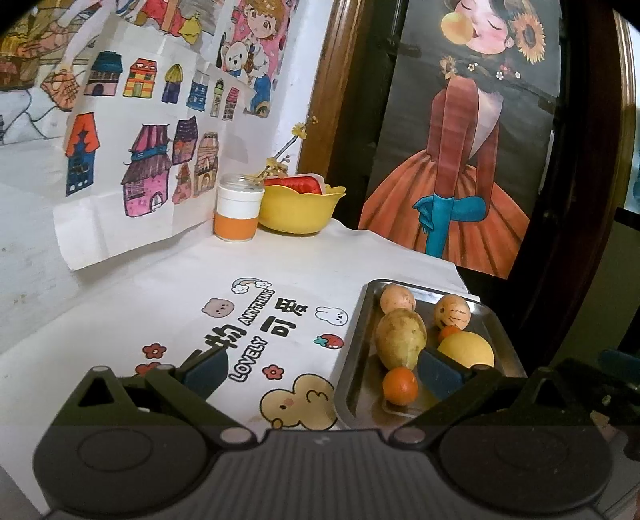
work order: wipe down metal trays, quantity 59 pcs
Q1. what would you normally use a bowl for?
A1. it's for holding or serving food and other small things.

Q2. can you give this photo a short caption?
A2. a gripper reaches toward a tray of fruit on a white table, with colourful pictures on the wall behind.

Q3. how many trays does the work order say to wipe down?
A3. 59 pcs

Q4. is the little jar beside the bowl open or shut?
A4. shut, with a lid on

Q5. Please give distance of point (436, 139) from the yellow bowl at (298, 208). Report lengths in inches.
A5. 22.6 in.

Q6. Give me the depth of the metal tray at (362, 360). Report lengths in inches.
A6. 11.0 in.

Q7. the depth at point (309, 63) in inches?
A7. 23.6 in.

